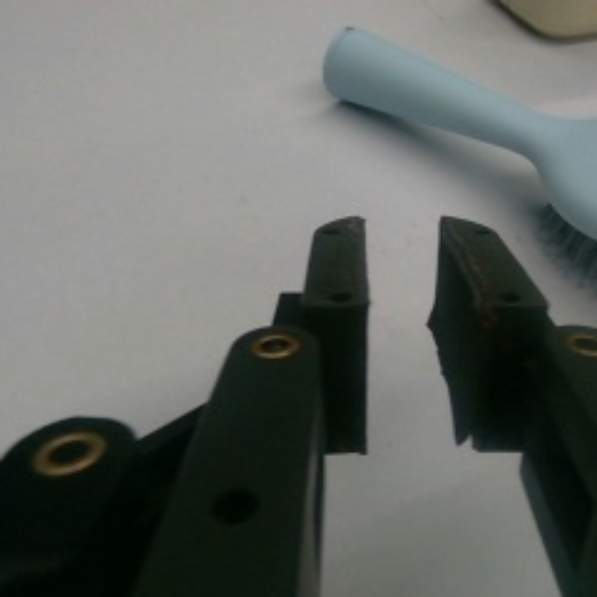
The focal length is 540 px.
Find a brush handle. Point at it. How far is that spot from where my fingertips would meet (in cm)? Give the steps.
Where the fingertips would meet: at (397, 275), depth ≈ 10.8 cm
Brush handle: at (379, 78), depth ≈ 22.5 cm
Ahead = object depth − fingertip depth = 22.5 − 10.8 = 11.7 cm
Right of the fingertips ≈ -0.2 cm
Down from the fingertips ≈ -8.7 cm
Straight-line distance = √(ahead² + right² + down²) = √(11.7² + (-0.2)² + (-8.7)²) = 14.6 cm
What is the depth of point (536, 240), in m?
0.204
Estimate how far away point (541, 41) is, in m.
0.308
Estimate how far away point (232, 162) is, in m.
0.221
